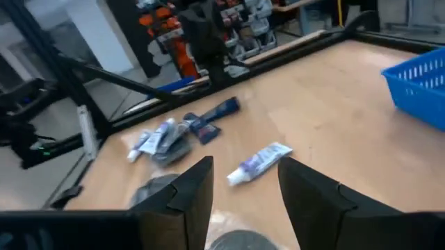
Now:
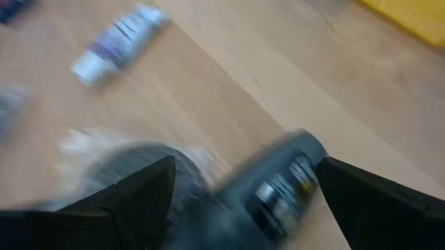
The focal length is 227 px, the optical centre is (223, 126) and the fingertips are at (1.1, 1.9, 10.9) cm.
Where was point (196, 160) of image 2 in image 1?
out of view
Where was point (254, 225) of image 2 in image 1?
out of view
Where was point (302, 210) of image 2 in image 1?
out of view
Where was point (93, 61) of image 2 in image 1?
[238, 173]
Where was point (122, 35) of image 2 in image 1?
[259, 159]
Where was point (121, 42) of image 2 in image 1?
[257, 163]
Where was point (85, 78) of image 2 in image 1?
[231, 181]
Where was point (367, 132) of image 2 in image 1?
out of view
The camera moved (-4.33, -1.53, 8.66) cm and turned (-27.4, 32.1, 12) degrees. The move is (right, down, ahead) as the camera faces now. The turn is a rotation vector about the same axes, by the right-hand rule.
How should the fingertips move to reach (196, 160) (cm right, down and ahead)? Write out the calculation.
Same point in image 1: out of view, so can't triangulate
Depth by eye ≈ 15.2 cm
Right of the camera = (x - centre x) * depth / focal length = (196 - 223) * 15.2 / 227 = -1.8 cm
Down from the camera = (y - centre y) * depth / focal length = (160 - 126) * 15.2 / 227 = 2.3 cm
From the fingertips = (right, down, depth) - fingertips = (-1.8, 2.3, 15.2) - (1.1, 1.9, 10.9) = (-2.9, 0.4, 4.3) cm
Would closing now pinch that exact spot? no
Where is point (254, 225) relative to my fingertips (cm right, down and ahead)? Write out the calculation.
Same point in image 1: out of view, so can't triangulate
Depth by eye ≈ 11.0 cm
Right of the camera = (x - centre x) * depth / focal length = (254 - 223) * 11.0 / 227 = 1.5 cm
Down from the camera = (y - centre y) * depth / focal length = (225 - 126) * 11.0 / 227 = 4.8 cm
From the fingertips = (right, down, depth) - fingertips = (1.5, 4.8, 11.0) - (1.1, 1.9, 10.9) = (0.4, 2.9, 0.1) cm
Would closing now pinch that exact spot? no
